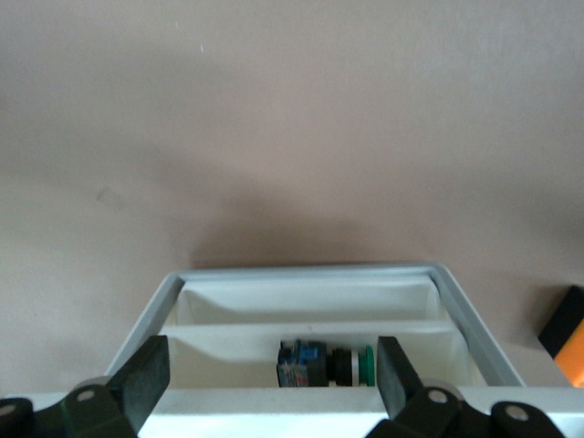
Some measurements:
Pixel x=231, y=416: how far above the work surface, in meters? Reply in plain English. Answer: It's 0.202 m up.
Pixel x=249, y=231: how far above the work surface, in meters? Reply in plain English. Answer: Its height is 0.000 m.
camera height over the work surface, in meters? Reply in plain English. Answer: It's 0.316 m up.
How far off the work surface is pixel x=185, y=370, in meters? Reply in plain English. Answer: It's 0.099 m up.
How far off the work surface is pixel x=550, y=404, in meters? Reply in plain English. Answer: Its height is 0.184 m.
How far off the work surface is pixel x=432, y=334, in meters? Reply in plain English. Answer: It's 0.092 m up.
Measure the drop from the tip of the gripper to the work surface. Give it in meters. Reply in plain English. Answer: The drop is 0.195 m.
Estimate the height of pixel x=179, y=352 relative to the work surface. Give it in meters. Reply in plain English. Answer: Its height is 0.097 m.
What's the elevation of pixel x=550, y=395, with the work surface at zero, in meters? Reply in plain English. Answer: Its height is 0.177 m.
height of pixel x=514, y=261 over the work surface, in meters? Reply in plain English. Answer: It's 0.000 m up.
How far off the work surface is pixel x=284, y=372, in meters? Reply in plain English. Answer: Its height is 0.113 m.
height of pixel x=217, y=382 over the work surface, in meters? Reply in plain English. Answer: Its height is 0.098 m.
